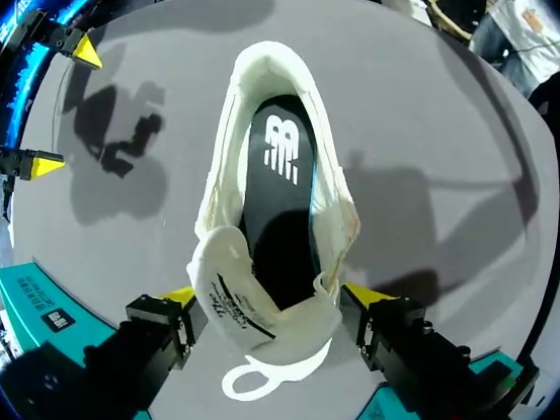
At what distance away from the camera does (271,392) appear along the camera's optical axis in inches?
8.58

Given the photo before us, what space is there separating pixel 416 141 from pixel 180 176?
0.917 ft

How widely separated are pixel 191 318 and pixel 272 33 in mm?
315

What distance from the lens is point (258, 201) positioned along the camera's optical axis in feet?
0.58

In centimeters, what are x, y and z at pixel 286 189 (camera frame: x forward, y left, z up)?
(17.3, -0.5, 1.6)

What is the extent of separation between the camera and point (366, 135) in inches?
8.39

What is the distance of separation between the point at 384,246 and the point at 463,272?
0.15 metres

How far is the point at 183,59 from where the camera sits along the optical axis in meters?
0.22

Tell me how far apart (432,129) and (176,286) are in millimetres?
373

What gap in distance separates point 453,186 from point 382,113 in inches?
5.21

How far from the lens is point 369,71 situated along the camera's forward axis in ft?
0.69

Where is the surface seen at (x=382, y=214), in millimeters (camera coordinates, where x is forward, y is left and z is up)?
(213, -110, -4)

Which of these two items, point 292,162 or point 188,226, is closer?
point 292,162

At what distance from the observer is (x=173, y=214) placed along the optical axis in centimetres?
22.2

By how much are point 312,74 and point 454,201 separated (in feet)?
0.78

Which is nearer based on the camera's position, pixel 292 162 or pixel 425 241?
pixel 292 162

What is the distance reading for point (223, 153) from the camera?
0.455ft

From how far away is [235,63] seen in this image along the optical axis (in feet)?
0.72

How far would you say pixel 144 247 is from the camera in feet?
0.73

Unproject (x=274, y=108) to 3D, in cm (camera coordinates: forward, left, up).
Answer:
(16.6, 0.5, 8.5)
